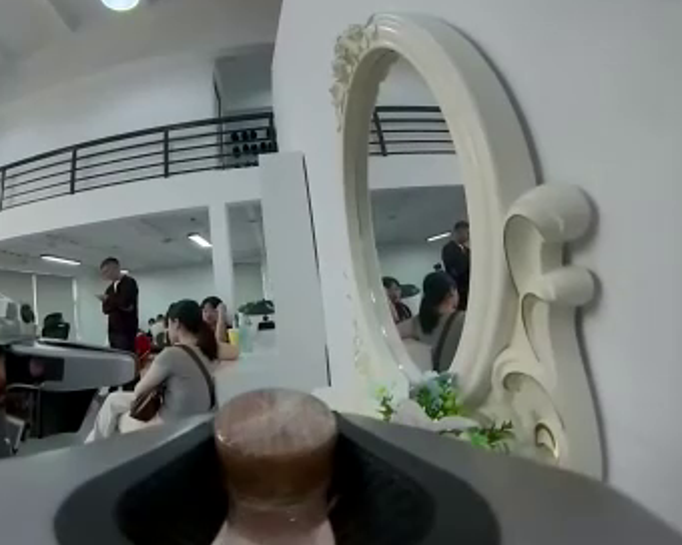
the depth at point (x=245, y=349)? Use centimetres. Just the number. 195.9
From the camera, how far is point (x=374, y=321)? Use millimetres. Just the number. 696
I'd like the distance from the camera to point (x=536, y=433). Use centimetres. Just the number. 23.4
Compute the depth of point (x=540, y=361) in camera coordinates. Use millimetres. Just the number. 235
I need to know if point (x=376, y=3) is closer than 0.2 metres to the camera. no
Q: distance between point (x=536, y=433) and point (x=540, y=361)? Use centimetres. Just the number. 6.5
